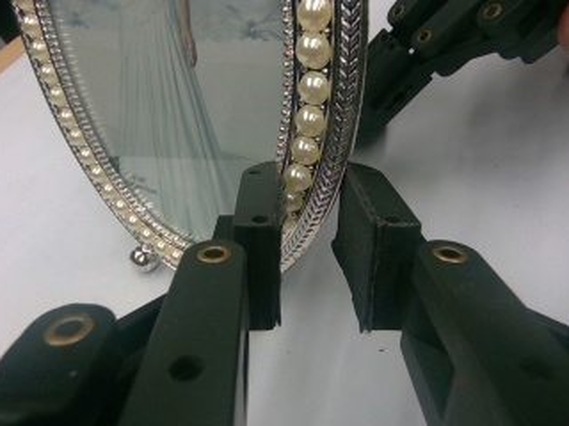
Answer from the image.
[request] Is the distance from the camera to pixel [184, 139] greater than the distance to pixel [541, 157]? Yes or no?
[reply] no
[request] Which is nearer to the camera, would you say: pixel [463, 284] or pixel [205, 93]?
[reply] pixel [463, 284]
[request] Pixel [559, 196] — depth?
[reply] 153 mm
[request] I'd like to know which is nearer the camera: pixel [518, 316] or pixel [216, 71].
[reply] pixel [518, 316]
